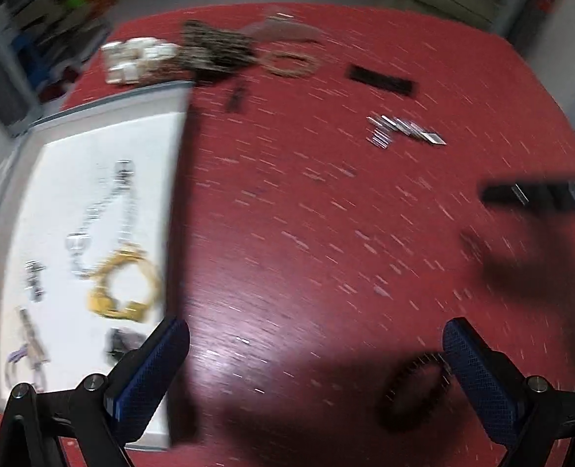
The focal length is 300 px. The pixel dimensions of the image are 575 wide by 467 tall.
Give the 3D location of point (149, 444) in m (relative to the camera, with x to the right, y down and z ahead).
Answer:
(-0.089, 0.130, 0.140)

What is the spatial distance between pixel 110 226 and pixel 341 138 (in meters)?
0.21

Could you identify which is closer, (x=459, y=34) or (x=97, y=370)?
(x=97, y=370)

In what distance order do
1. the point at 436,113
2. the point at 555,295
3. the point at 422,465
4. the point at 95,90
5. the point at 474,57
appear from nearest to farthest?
the point at 422,465, the point at 555,295, the point at 436,113, the point at 95,90, the point at 474,57

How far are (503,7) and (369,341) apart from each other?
1215 mm

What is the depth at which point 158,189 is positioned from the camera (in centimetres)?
23.2

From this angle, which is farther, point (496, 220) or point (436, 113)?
point (436, 113)

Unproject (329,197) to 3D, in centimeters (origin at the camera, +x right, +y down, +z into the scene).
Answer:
(3.3, -2.8, 23.3)

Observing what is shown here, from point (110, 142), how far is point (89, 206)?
7.4 cm

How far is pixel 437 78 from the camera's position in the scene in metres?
0.32

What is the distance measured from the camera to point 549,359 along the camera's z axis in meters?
0.17

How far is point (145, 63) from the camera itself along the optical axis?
29.1cm

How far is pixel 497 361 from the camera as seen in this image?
0.07 metres

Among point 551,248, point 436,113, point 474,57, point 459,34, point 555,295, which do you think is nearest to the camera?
point 555,295

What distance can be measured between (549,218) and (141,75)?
487mm

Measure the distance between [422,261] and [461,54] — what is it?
371 millimetres

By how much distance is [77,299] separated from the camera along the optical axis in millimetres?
191

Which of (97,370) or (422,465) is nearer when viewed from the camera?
(422,465)

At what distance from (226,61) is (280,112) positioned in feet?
0.30

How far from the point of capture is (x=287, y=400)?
17.0 cm

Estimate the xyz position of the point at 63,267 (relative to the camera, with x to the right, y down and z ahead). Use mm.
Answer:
(-188, 28, 202)

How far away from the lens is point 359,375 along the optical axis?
17.7 centimetres

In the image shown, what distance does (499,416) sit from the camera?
0.06 m
